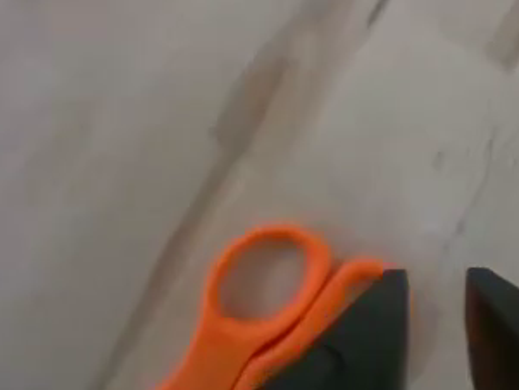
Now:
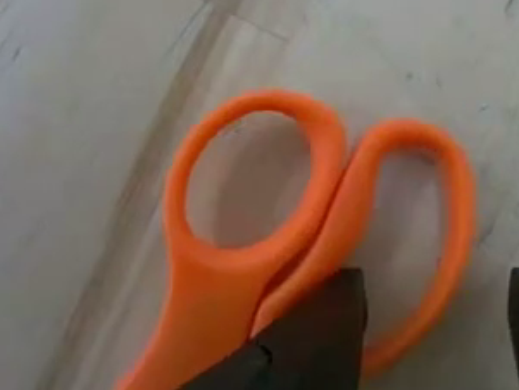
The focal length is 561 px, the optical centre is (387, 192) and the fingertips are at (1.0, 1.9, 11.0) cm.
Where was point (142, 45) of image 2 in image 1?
[179, 175]
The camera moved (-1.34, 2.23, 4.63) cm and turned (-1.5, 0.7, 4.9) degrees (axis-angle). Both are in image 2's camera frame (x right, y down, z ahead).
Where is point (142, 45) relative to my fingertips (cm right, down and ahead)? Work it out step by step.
Same point in image 1: (179, 175)
Lens distortion: small
With the camera's turn undone = (179, 175) rotated by (1.5, -0.7, -4.9) degrees = (170, 178)
Disparity in y = 178 − 45 = 133 px
Pixels from centre = 178 − 192 = -14 px
Depth = (focal length × move down − pixels from centre × move ahead) ÷ disparity = (561 × 2.23 − (-14) × 4.63) ÷ 133 = (1251.03 − (-64.82)) ÷ 133 = 1315.85 ÷ 133 = 9.9 cm
Right of the camera = (x − centre x) × depth ÷ focal length = (142 − 387) × 9.9 ÷ 561 = -4.3 cm
Down from the camera = (y − centre y) × depth ÷ focal length = (45 − 192) × 9.9 ÷ 561 = -2.6 cm
From the fingertips = (right, down, depth) − fingertips = (-4.3, -2.6, 9.9) − (1.0, 1.9, 11.0) = (-5.3, -4.5, -1.1) cm
Would closing now pinch that exact spot? no
